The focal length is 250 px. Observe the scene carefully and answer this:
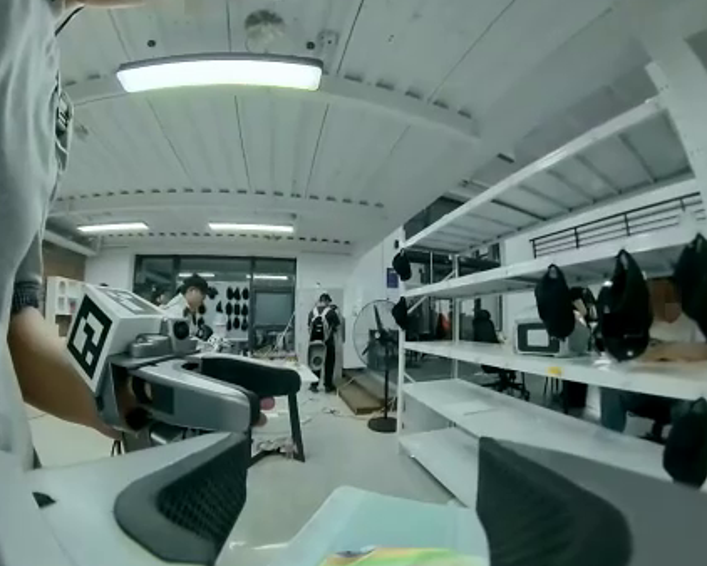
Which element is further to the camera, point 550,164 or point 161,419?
point 550,164

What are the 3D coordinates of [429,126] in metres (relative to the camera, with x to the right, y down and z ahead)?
(0.574, -1.218, 1.796)

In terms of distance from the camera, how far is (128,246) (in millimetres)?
4244

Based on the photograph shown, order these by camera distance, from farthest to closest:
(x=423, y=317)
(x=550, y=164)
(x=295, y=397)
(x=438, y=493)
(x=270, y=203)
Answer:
(x=423, y=317) → (x=270, y=203) → (x=295, y=397) → (x=438, y=493) → (x=550, y=164)

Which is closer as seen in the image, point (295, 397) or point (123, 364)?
point (123, 364)

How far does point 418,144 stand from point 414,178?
61.1 cm

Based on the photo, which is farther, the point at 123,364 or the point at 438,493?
the point at 438,493

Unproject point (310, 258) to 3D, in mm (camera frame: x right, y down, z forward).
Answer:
(-863, -501, 5141)

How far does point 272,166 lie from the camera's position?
2.677 metres

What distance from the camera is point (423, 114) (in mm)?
1722

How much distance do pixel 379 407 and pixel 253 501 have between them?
1.989 m

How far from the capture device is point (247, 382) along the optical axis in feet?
0.697

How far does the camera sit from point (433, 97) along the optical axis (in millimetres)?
1731

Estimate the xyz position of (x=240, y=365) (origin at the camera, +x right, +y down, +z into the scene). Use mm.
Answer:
(-106, 75, 217)

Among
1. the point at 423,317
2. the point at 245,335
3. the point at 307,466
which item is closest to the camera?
the point at 307,466

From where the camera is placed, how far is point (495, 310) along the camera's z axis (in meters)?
6.157

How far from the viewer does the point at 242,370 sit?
0.215 meters

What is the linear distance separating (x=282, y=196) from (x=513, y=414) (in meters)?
3.480

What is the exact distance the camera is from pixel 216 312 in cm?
473.9

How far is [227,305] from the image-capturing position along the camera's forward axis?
4811 millimetres

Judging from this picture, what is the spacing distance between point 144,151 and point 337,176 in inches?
83.18

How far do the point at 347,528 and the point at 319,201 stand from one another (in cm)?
355.0

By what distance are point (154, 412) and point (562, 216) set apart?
1.897 meters
